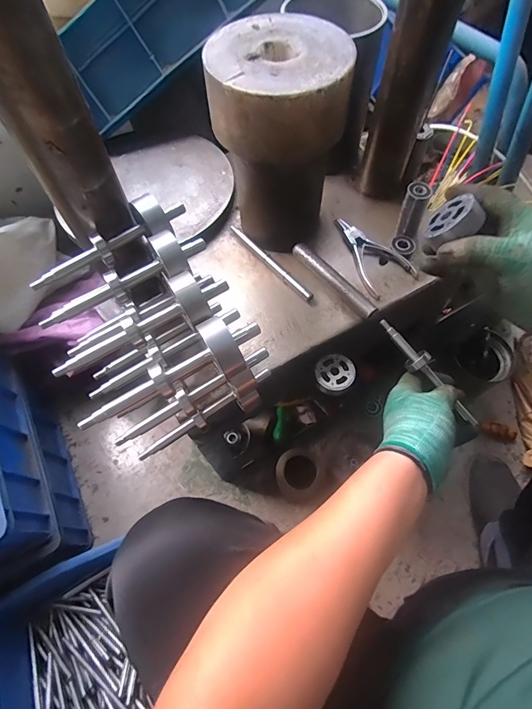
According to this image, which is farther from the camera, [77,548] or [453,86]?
[77,548]

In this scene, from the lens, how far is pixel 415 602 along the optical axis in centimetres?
40.9

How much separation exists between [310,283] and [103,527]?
66.2 centimetres

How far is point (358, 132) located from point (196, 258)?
0.320m

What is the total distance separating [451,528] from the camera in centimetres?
77.1

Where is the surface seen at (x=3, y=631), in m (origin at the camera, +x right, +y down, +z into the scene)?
(-0.421, 0.446, 0.609)

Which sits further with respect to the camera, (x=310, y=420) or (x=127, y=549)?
(x=310, y=420)

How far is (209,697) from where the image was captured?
0.235 m

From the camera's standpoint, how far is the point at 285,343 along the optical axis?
0.472 meters

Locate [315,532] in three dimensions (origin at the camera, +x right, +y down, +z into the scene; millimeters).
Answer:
(40, 144, 307)

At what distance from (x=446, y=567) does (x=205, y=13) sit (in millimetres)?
1017

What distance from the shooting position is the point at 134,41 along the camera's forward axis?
53.3cm

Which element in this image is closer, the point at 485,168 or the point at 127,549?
the point at 127,549

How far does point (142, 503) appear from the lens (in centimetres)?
80.6

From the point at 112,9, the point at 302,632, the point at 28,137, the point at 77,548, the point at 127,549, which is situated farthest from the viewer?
the point at 77,548

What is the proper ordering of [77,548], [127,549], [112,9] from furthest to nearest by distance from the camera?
[77,548]
[112,9]
[127,549]

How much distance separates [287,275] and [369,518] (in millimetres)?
309

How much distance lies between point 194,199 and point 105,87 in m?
0.206

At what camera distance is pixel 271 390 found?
0.859 meters

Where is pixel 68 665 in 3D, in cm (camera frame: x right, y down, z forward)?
(-33.4, 52.5, 63.9)

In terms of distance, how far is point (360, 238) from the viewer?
1.722ft

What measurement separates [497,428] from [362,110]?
0.693m

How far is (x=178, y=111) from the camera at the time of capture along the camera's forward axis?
598 mm
